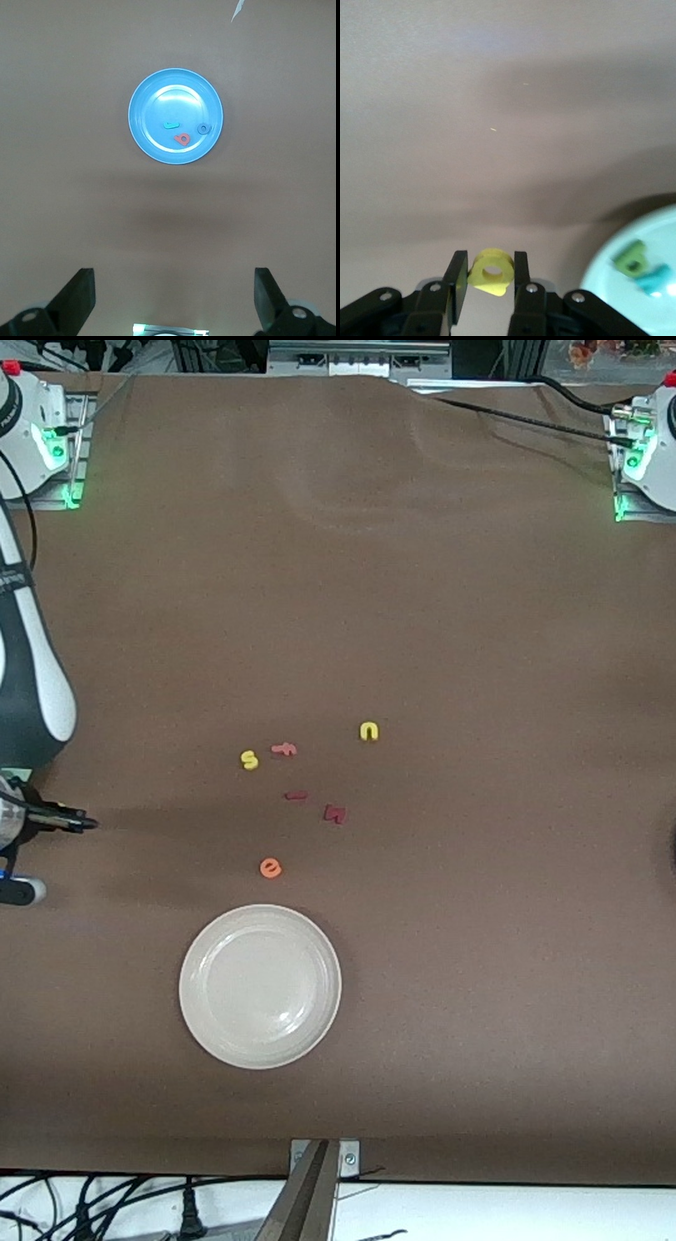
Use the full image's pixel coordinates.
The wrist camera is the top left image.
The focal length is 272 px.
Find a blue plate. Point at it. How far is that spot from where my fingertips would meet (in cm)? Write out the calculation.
Where the fingertips would meet: at (175, 273), depth ≈ 16.4 cm
Blue plate: at (150, 133), depth ≈ 58.6 cm
Forward = object depth − fingertip depth = 58.6 − 16.4 = 42.2 cm
Right of the fingertips ≈ -8.1 cm
Down from the fingertips ≈ -14.4 cm
Total distance = √(forward² + right² + down²) = √(42.2² + (-8.1)² + (-14.4)²) = 45.3 cm
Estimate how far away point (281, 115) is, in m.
0.589
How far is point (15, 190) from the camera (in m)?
0.618
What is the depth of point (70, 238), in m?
0.642
